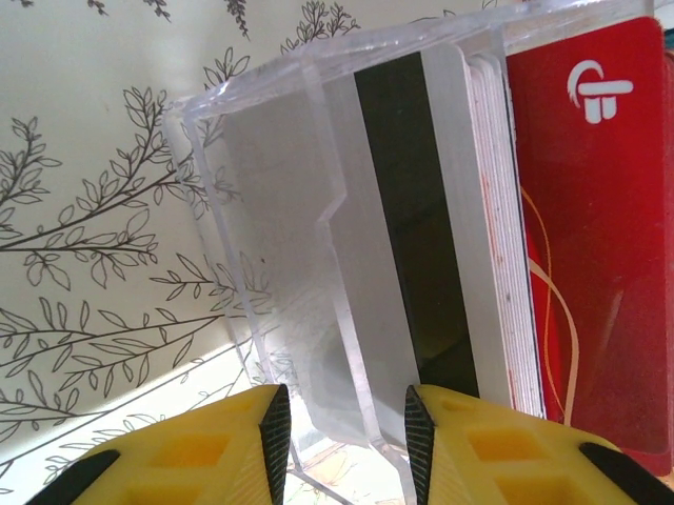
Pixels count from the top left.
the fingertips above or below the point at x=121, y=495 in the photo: Above.
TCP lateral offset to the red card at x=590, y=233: 5 centimetres right.
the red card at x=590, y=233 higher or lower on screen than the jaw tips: Higher.
